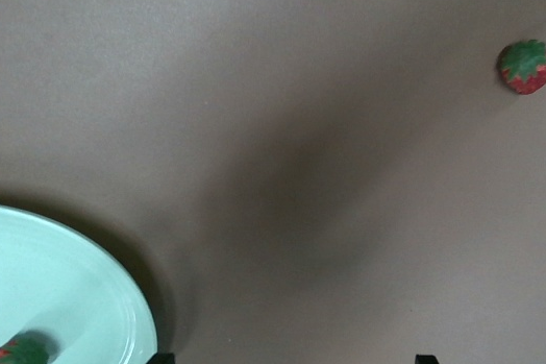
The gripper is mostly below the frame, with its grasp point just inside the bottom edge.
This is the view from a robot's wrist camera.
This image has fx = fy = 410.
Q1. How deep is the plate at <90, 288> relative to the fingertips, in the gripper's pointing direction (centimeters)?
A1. Approximately 9.6 cm.

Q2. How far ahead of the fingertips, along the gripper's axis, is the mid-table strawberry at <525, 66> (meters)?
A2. Approximately 0.113 m.

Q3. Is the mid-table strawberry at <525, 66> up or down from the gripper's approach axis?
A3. Up.

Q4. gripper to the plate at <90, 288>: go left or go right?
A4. Left.

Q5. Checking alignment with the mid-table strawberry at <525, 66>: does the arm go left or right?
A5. Right.

